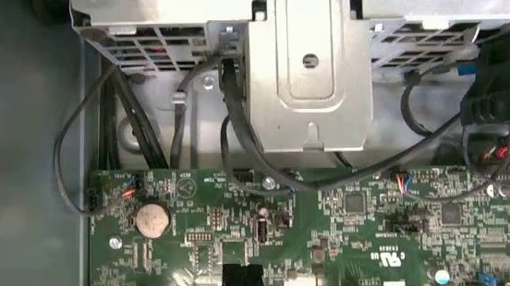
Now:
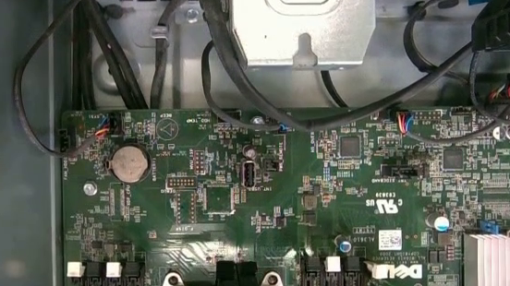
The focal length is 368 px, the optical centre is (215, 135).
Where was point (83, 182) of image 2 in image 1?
[109, 236]
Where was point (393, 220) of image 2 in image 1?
[396, 272]
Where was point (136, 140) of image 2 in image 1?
[158, 198]
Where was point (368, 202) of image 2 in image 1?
[372, 255]
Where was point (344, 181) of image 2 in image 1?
[349, 235]
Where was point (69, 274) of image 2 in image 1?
out of view
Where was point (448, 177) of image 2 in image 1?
[447, 232]
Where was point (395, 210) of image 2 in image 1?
[398, 263]
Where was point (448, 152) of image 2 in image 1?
[446, 209]
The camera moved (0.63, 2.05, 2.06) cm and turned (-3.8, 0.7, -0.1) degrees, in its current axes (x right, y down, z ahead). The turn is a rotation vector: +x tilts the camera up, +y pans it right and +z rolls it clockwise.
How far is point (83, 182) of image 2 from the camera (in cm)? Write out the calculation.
In image 1: (109, 236)
Lens distortion: small
Corrected for the turn = (109, 236) rotated by (3.8, -0.7, 0.1) degrees = (106, 210)
Parallax in y = 210 - 182 = 28 px
Pixels from centre = 210 - 135 = 75 px
Depth = (focal length × move down - pixels from centre × move ahead) / parallax = (368 × 2.05 - 75 × 2.06) / 28 = (754.4 - 154.5) / 28 = 599.9 / 28 = 21.4 cm
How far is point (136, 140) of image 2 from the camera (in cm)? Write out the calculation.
In image 1: (158, 198)
Lens distortion: small
Corrected for the turn = (158, 198) rotated by (3.8, -0.7, 0.1) degrees = (154, 173)
Parallax in y = 173 - 140 = 33 px
Pixels from centre = 173 - 135 = 38 px
Depth = (focal length × move down - pixels from centre × move ahead) / parallax = (368 × 2.05 - 38 × 2.06) / 33 = (754.4 - 78.28) / 33 = 676.12 / 33 = 20.5 cm
